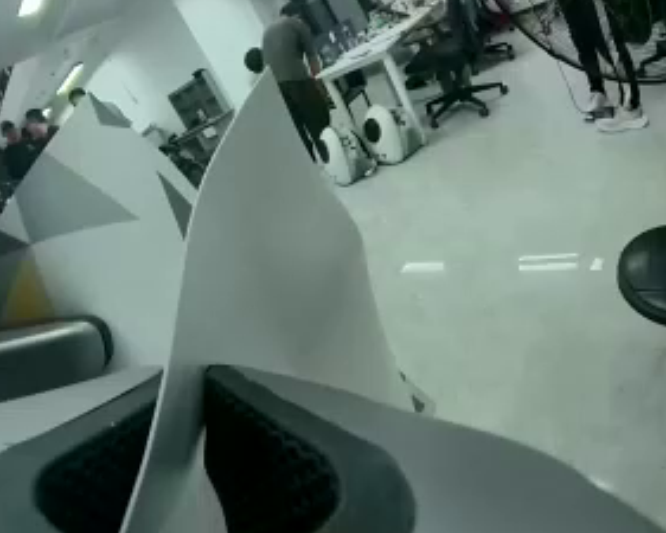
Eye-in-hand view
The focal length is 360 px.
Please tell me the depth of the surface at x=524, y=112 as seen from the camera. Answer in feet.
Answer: 7.8
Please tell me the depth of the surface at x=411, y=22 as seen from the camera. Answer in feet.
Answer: 8.6
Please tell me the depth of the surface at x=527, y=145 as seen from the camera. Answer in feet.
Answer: 6.8
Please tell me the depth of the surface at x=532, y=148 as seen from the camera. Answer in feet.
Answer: 6.7
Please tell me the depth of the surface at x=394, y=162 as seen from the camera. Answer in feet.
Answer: 8.3
